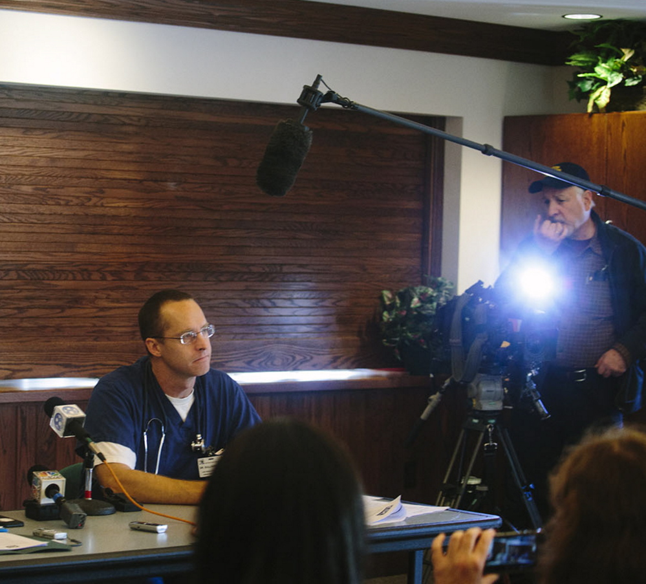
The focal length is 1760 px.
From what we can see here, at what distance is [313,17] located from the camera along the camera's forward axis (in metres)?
8.15

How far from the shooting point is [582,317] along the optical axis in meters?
7.38

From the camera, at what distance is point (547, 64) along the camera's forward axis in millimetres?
9202

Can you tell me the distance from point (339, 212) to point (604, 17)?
5.26ft

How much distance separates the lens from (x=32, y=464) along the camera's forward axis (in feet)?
23.6

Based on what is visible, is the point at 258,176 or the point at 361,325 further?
the point at 361,325

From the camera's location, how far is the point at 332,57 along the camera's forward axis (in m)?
8.27

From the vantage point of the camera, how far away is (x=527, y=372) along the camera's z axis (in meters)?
7.15

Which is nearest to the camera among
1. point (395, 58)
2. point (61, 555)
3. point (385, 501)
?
point (61, 555)

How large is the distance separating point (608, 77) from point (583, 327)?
1414 millimetres

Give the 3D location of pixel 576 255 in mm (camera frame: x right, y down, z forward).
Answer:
(1073, -156, 7458)

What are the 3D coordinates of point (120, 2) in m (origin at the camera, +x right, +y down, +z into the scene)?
(-0.86, -1.23, 7.49)

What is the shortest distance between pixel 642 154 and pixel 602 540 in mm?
6075

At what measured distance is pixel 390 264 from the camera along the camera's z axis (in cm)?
895

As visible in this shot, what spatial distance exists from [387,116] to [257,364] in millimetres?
3142

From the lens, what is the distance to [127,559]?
398cm

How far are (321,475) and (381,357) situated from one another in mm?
7006

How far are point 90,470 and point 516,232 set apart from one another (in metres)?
4.47

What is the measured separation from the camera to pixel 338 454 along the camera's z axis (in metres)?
1.92

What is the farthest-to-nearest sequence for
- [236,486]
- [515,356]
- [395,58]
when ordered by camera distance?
1. [395,58]
2. [515,356]
3. [236,486]

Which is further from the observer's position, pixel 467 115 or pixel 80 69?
pixel 467 115

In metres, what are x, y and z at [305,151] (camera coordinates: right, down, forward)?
(-0.05, -0.44, 5.50)

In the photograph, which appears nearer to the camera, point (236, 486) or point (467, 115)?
point (236, 486)
